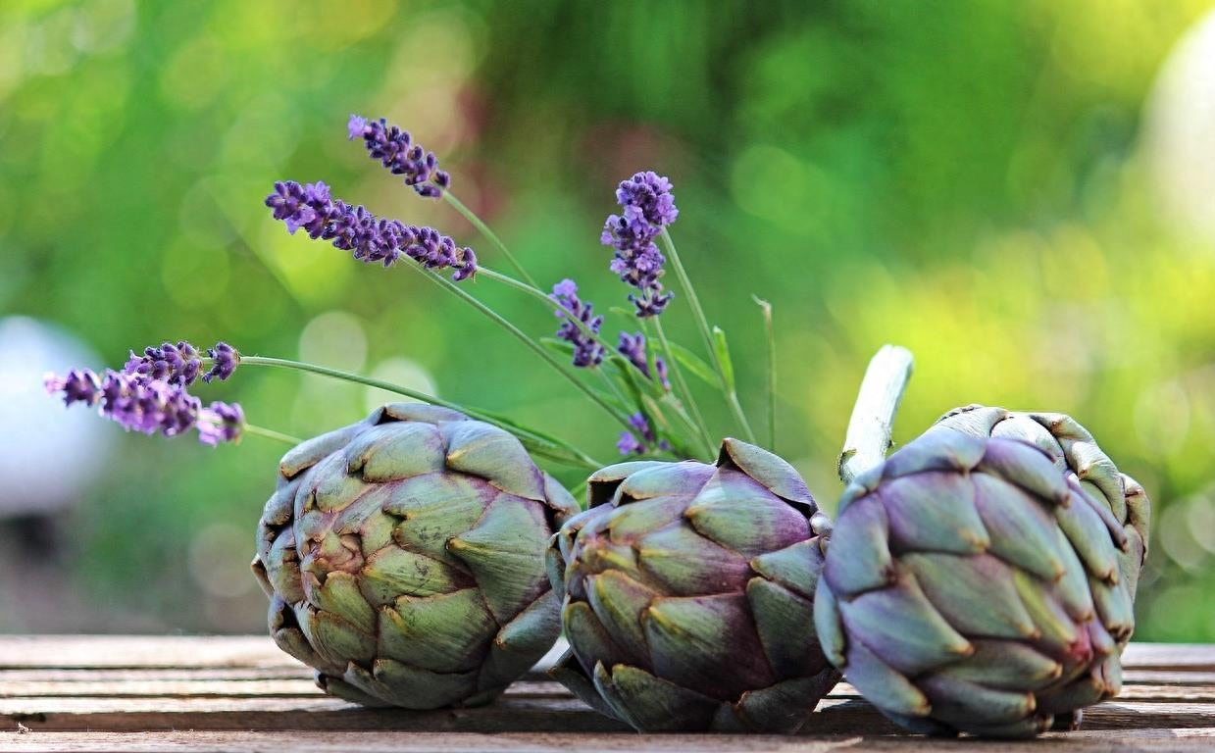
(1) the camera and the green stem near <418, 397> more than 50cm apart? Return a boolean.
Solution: true
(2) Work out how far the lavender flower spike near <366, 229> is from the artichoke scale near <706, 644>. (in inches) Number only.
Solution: 6.2
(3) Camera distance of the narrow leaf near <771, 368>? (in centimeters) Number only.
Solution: 62.5
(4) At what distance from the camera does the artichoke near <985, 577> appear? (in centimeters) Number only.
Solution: 48.0
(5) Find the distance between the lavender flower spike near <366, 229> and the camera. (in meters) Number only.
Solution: 0.573
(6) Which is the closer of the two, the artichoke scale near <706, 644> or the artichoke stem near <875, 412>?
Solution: artichoke scale
